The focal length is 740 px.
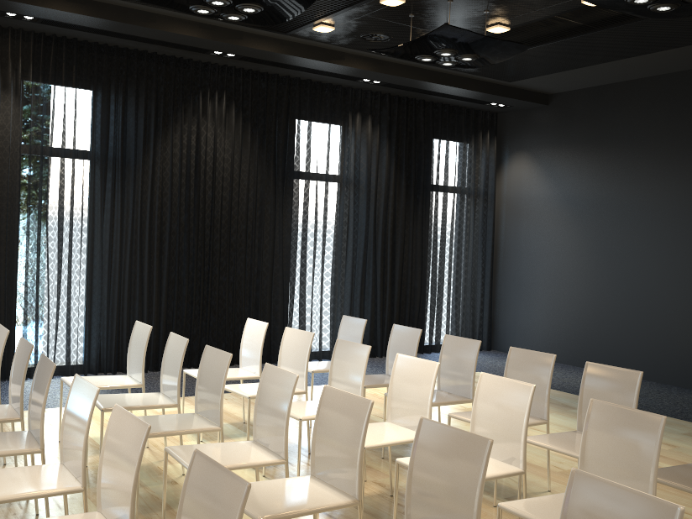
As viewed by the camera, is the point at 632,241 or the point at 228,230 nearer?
the point at 228,230

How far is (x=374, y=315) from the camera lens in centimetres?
969

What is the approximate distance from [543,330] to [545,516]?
7669 mm

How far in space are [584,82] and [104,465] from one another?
8455mm

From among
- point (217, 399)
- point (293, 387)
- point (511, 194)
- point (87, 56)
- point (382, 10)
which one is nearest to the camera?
point (293, 387)

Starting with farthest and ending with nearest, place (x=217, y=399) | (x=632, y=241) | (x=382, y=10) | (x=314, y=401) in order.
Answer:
(x=632, y=241)
(x=382, y=10)
(x=314, y=401)
(x=217, y=399)

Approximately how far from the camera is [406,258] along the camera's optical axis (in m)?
10.1

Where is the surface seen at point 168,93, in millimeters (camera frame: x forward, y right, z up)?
(8080, -1948, 1819)

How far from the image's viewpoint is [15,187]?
715 cm

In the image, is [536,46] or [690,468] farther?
[536,46]

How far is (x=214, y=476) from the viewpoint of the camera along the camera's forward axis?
2.16 metres

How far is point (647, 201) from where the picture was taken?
9.17m

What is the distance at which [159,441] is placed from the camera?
215 inches

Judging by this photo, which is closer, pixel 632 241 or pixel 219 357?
pixel 219 357

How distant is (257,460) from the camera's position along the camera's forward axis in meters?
3.56

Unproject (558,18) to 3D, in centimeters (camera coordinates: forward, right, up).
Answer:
(703, 198, 225)

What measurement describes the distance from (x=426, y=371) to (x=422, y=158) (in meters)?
6.17

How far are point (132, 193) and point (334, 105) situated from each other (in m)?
2.88

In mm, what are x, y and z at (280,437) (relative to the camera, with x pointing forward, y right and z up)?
(3674, -326, -877)

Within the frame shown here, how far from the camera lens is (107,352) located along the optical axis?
790cm

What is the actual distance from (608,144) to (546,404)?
581 cm

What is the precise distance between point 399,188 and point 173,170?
317cm

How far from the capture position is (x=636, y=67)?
344 inches
